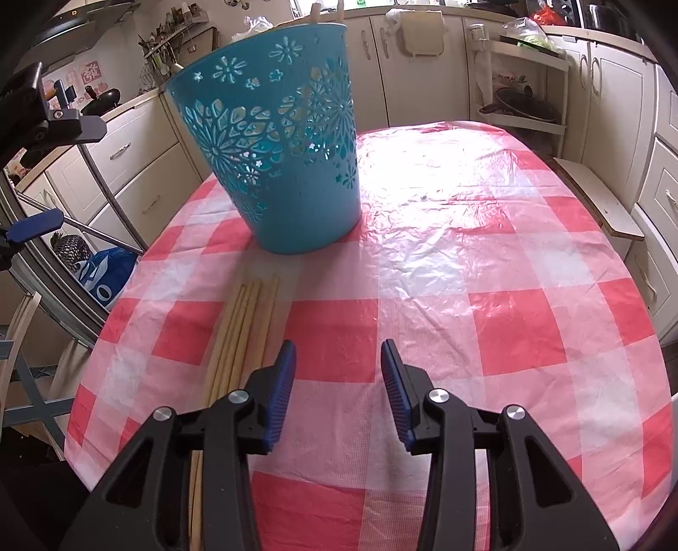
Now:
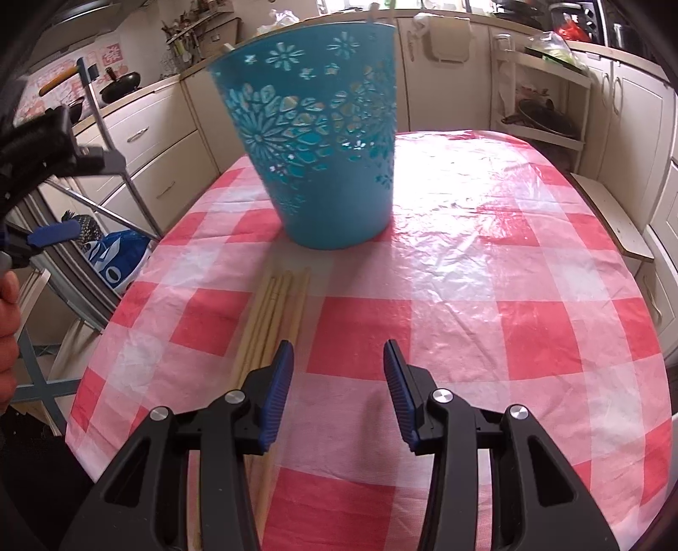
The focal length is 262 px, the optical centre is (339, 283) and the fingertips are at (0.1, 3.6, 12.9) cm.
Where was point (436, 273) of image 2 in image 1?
[404, 269]
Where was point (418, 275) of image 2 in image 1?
[385, 272]
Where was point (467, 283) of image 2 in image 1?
[436, 277]
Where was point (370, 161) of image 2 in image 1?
[327, 162]
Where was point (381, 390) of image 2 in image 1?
[349, 392]
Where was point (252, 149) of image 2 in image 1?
[212, 162]
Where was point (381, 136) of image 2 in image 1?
[336, 136]
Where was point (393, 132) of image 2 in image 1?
[351, 130]
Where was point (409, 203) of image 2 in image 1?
[379, 200]
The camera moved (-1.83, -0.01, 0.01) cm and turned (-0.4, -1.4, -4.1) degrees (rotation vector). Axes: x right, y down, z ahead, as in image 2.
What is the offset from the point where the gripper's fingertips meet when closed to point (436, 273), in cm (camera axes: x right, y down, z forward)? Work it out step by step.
Match in image 1: (404, 269)
Lens distortion: too large to triangulate
Depth ≈ 17.1 cm
Right of the camera ≈ 6.7 cm
Down from the camera ≈ -0.7 cm
From the fingertips = (right, down, depth) − fingertips = (6.7, -0.7, 17.1) − (0.1, 3.6, 12.9) = (6.6, -4.3, 4.2) cm
If I closed now, would that point be between the fingertips? no
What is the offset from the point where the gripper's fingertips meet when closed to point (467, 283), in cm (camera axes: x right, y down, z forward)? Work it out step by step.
Match in image 1: (436, 277)
Lens distortion: too large to triangulate
Depth ≈ 16.0 cm
Right of the camera ≈ 8.6 cm
Down from the camera ≈ 0.0 cm
From the fingertips = (right, down, depth) − fingertips = (8.6, 0.0, 16.0) − (0.1, 3.6, 12.9) = (8.5, -3.6, 3.1) cm
If I closed now, would that point be between the fingertips? no
